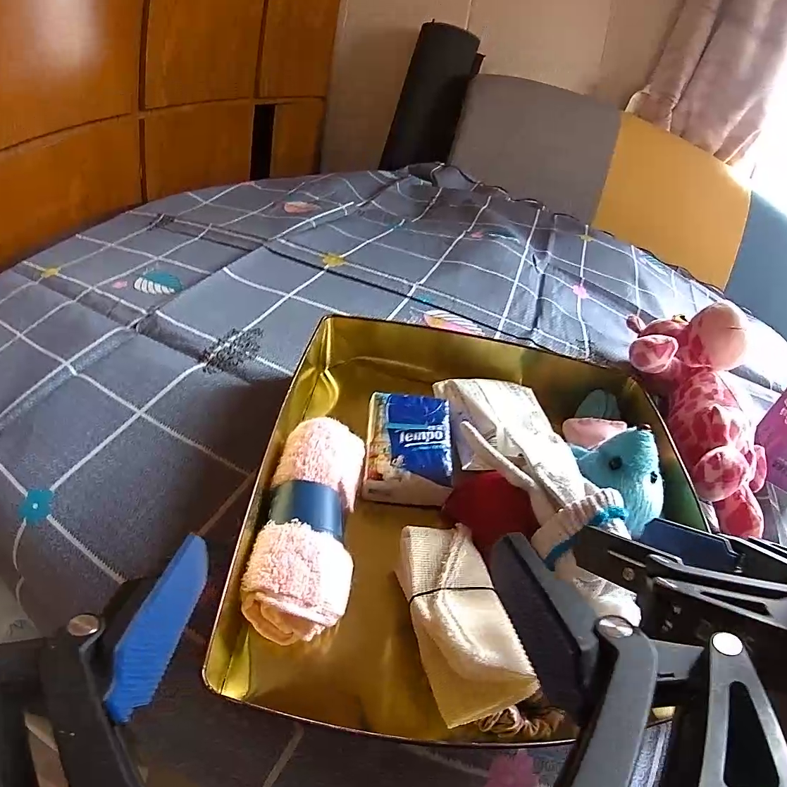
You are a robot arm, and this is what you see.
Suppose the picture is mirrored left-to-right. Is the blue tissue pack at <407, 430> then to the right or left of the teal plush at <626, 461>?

Right.

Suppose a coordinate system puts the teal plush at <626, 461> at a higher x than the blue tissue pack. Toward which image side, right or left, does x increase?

Right.

